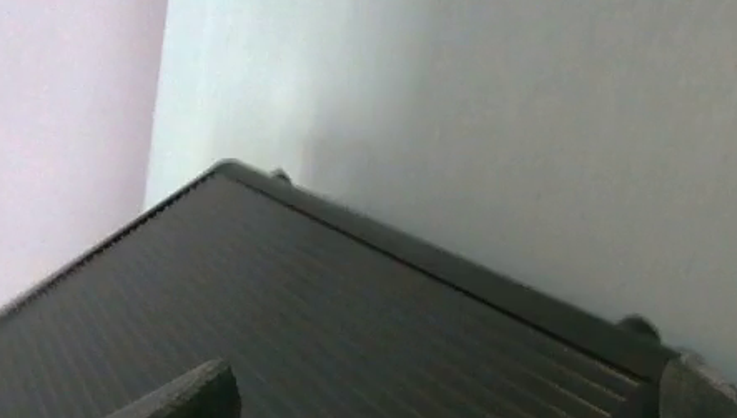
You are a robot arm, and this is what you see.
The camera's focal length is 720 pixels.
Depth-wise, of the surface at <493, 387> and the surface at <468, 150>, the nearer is the surface at <493, 387>.
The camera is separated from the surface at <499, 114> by twenty-nine centimetres.
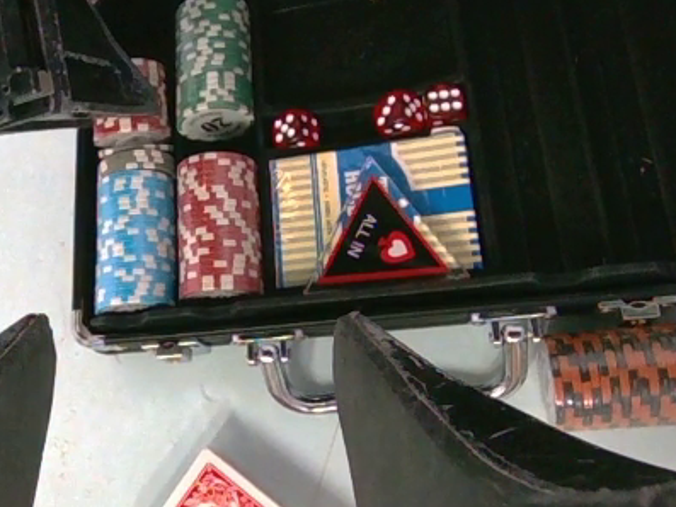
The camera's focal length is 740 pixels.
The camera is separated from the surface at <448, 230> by thirty-four centimetres.
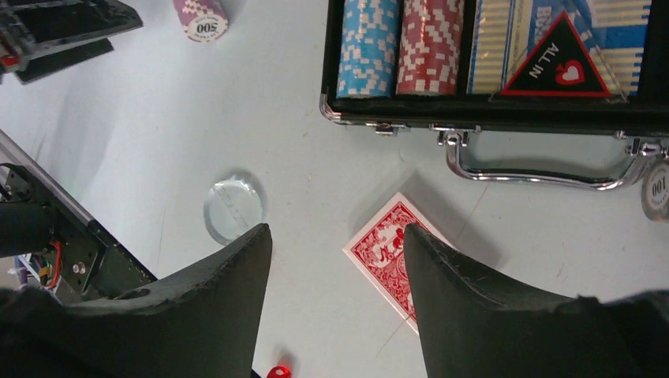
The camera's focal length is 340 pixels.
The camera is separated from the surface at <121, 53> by thirty-eight centimetres.
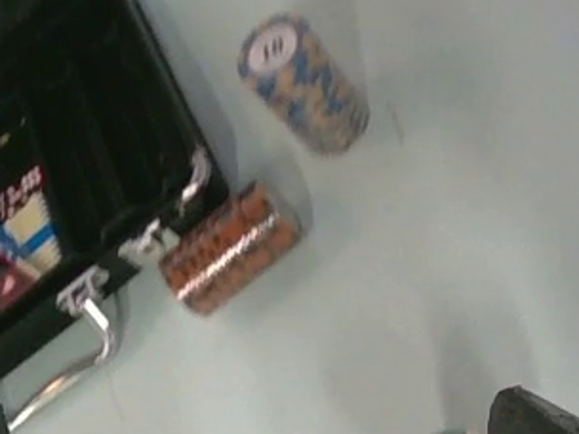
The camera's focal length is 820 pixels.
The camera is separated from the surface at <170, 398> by forty-two centimetres.
